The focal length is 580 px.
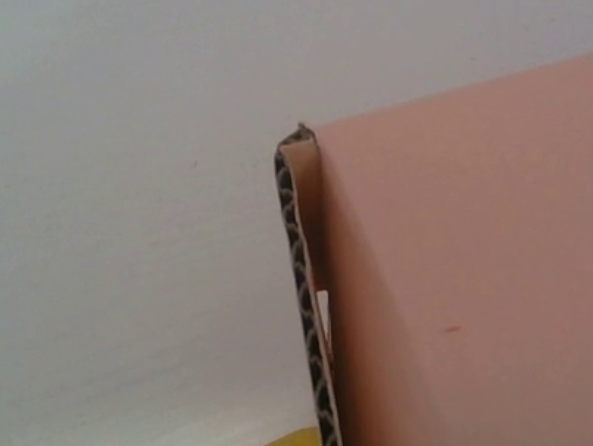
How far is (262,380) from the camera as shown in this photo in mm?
146

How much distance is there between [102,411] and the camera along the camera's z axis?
142 mm

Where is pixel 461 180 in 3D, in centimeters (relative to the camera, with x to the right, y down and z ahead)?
(2.0, -0.5, 7.1)

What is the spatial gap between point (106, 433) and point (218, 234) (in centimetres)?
5.6

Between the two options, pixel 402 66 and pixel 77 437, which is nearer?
pixel 77 437

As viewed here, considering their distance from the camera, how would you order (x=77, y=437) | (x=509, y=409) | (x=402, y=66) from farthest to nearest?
(x=402, y=66) → (x=77, y=437) → (x=509, y=409)

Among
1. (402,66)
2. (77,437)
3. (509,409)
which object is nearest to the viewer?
(509,409)

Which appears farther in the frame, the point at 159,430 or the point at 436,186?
the point at 159,430

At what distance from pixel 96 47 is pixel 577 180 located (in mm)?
130

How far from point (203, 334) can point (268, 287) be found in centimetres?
2.0

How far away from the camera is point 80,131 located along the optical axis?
15.3 centimetres

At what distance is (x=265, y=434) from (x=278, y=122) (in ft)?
0.268

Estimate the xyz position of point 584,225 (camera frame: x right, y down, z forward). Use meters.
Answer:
(0.034, 0.000, 0.066)

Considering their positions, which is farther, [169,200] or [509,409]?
[169,200]

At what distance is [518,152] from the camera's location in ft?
0.237

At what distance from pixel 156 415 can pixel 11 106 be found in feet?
0.286

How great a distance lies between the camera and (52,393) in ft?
0.466

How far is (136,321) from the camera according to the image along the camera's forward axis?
0.480ft

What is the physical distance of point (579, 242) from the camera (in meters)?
0.065

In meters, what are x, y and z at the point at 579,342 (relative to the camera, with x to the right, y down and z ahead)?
(0.030, 0.012, 0.058)

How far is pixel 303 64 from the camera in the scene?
161 mm

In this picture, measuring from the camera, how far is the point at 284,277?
0.151 m
